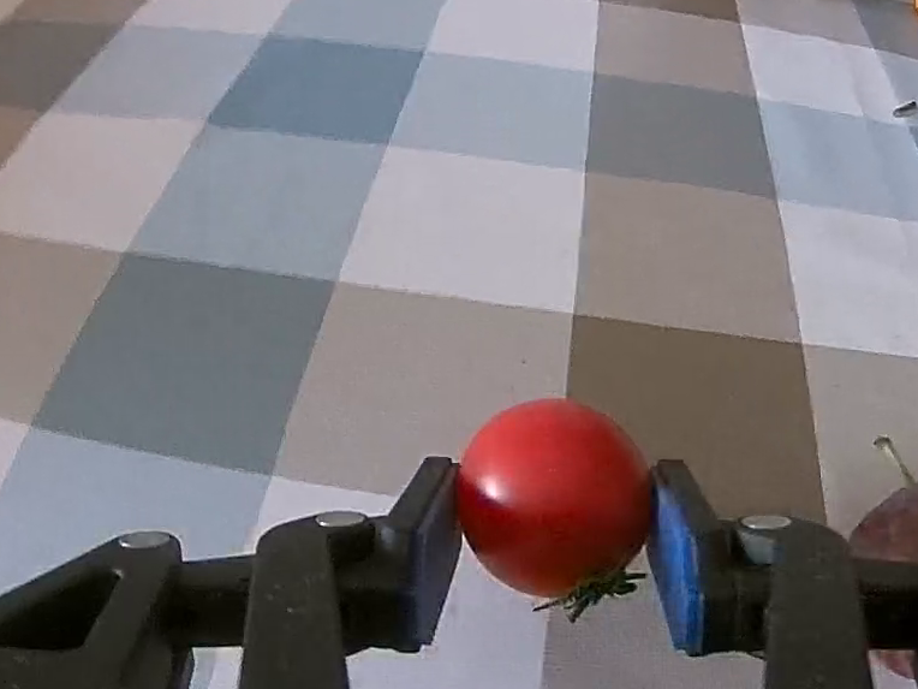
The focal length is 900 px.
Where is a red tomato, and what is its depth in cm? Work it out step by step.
Location: (550, 498)
Endpoints: (465, 535), (639, 454)
Apparent size = √((639 − 465)² + (535 − 454)²) = 192 px
True size ≈ 2.9 cm
Depth = focal length × true size / apparent size = 900 × 2.9 / 192 = 13.6 cm
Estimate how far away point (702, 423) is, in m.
0.215
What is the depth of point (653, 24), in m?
0.367
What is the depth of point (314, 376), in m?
0.211
